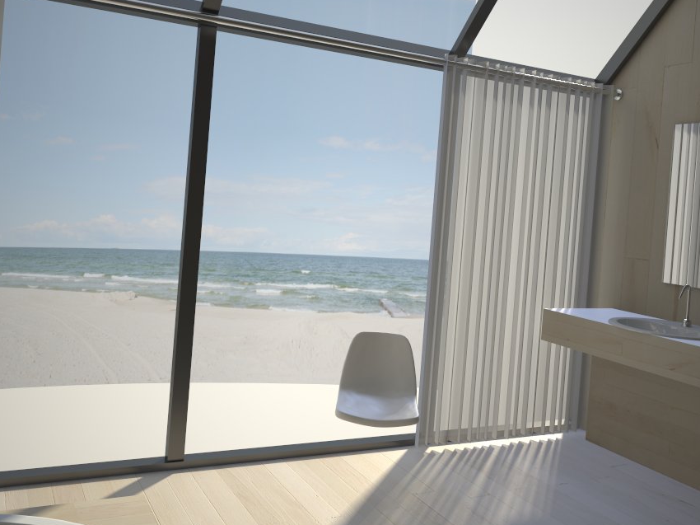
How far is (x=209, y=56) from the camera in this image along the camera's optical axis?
332 cm

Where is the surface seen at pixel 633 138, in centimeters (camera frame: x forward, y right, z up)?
(421, 167, 73)

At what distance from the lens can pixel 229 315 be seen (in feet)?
45.7

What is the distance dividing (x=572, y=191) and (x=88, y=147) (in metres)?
10.5

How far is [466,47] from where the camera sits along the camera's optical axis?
12.6 feet

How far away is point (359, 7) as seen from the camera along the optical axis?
1387 centimetres

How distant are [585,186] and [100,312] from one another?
35.3 ft

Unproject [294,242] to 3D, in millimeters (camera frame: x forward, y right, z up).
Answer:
(14087, -1069, 385)

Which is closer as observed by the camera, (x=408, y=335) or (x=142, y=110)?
(x=142, y=110)

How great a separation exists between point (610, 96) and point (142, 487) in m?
3.28

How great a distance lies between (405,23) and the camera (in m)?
14.0

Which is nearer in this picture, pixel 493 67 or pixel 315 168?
pixel 493 67

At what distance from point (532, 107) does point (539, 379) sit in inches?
61.9

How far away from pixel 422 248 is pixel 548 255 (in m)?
10.3

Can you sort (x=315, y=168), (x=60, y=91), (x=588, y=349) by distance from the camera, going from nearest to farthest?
1. (x=588, y=349)
2. (x=60, y=91)
3. (x=315, y=168)

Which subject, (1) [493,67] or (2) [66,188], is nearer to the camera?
(1) [493,67]

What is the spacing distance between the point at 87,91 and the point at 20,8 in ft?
5.55

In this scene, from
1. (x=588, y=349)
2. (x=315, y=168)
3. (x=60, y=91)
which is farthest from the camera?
(x=315, y=168)

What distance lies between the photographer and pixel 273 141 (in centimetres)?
1381

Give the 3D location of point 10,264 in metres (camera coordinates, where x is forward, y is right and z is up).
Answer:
(12.44, -5.71, -0.03)

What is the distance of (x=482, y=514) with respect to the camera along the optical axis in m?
3.21

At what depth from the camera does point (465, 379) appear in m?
4.05

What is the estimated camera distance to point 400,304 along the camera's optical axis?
47.7ft
